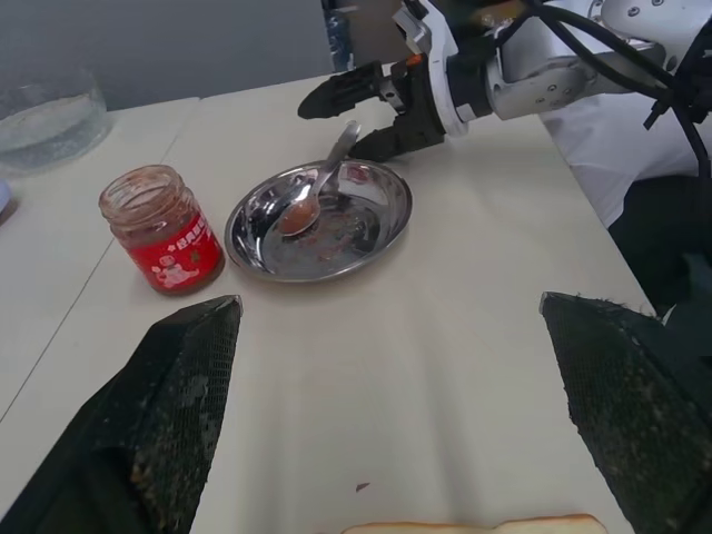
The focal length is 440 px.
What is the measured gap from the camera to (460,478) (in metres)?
0.199

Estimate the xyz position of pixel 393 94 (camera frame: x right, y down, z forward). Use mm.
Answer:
(27, -128, 319)

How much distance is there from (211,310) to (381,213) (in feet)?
0.847

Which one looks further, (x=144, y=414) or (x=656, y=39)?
(x=656, y=39)

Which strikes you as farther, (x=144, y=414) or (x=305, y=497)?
(x=305, y=497)

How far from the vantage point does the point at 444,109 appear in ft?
0.994

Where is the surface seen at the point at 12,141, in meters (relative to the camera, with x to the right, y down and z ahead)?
(-0.384, -0.143, 0.483)

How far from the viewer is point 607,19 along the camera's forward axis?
0.247 meters

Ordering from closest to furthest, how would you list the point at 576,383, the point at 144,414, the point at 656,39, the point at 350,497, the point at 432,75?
the point at 144,414 < the point at 576,383 < the point at 350,497 < the point at 656,39 < the point at 432,75

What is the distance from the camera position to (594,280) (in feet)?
0.874

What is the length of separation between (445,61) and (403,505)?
0.274m

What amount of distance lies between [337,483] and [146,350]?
16.8 cm

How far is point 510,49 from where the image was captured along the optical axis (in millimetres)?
276

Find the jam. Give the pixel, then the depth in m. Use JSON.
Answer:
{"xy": [297, 218], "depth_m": 0.343}

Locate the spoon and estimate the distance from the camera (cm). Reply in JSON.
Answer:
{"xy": [319, 185], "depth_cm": 35.6}

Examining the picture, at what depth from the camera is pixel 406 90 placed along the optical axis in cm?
31.7

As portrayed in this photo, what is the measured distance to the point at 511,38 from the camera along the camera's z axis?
0.274m

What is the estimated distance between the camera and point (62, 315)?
322 mm

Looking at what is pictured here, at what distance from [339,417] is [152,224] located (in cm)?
16.7
